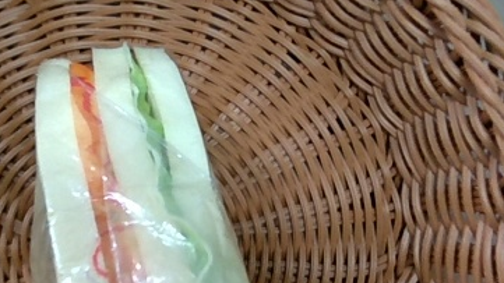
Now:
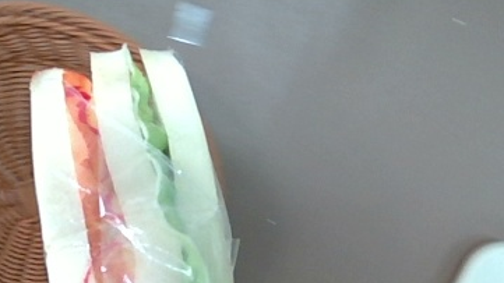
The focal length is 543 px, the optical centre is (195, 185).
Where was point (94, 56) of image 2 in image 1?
moved
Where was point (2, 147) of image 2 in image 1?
hidden
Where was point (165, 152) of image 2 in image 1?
moved
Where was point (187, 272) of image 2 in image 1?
moved
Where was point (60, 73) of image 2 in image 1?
moved
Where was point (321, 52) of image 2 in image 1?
out of view
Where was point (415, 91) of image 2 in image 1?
out of view
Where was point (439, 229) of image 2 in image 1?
out of view
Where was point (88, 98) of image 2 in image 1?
moved
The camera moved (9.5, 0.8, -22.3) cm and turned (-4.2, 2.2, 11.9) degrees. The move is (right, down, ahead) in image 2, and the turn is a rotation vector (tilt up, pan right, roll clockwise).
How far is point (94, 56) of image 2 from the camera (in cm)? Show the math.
Same point in image 1: it moved, so can't triangulate
Depth: about 16.3 cm
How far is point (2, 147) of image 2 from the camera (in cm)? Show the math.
Same point in image 1: hidden, so can't triangulate
Depth: about 43.1 cm
